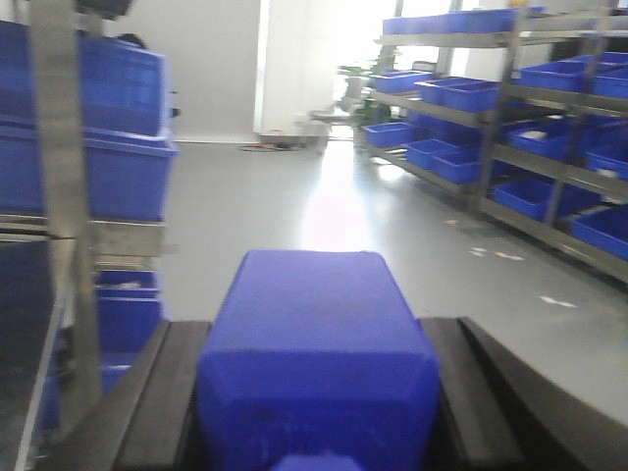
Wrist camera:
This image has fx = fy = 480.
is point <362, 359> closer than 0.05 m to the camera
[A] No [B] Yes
A
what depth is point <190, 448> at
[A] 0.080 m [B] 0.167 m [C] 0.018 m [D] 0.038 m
A
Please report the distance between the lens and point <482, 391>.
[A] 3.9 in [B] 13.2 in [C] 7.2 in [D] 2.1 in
A
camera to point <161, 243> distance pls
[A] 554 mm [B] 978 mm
B
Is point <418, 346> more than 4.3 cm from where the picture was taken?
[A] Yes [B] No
A
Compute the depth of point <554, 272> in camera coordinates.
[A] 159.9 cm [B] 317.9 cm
B
